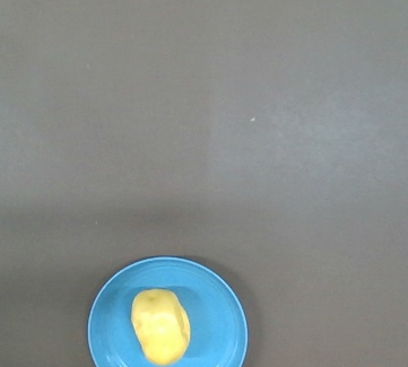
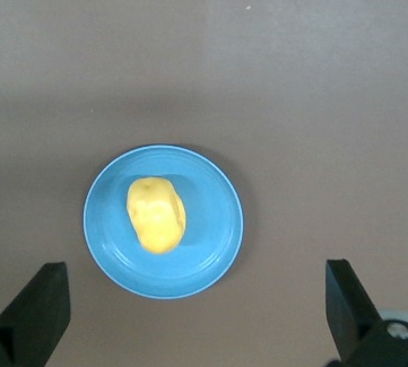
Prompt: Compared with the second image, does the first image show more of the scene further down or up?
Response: up

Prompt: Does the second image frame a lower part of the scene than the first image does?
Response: yes

